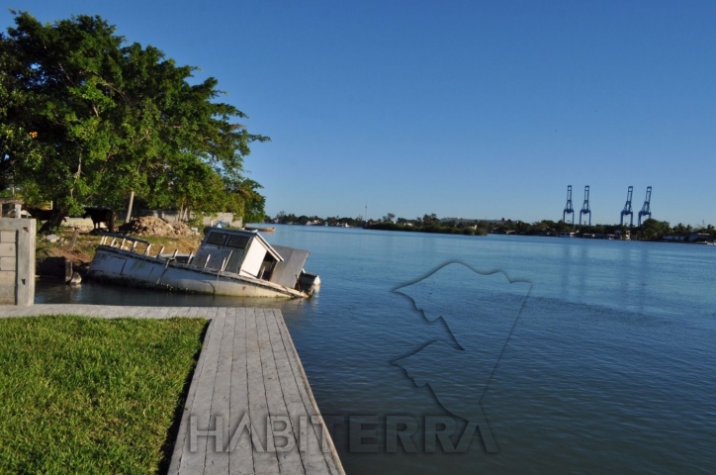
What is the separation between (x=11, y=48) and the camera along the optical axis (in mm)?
22750

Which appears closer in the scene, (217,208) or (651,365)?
(651,365)

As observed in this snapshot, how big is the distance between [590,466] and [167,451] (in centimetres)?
574

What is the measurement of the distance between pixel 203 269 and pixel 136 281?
344 cm

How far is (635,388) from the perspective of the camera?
1177 cm

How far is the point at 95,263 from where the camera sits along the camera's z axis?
24.3 meters

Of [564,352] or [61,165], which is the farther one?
[61,165]

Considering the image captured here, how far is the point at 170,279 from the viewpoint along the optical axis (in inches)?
880

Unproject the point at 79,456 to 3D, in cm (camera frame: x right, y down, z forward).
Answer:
(-263, 207, 520)

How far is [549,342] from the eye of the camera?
1636 centimetres

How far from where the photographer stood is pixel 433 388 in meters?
10.9

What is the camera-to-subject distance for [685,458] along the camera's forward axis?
8289mm

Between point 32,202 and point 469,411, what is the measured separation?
40976mm

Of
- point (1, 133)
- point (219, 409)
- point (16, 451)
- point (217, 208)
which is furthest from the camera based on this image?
point (217, 208)

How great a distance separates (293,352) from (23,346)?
4363 mm

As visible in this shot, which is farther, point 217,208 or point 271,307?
point 217,208

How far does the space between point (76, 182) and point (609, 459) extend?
21194 millimetres

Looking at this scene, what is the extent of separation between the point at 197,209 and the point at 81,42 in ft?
75.4

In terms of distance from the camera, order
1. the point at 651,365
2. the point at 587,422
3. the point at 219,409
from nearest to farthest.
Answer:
the point at 219,409, the point at 587,422, the point at 651,365

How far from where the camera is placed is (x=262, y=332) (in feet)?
37.8

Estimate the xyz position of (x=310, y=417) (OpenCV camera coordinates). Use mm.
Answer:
(-586, 2193, 6727)

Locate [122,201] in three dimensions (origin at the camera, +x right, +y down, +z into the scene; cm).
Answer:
(-2471, -378, 5769)

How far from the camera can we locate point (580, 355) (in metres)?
14.8
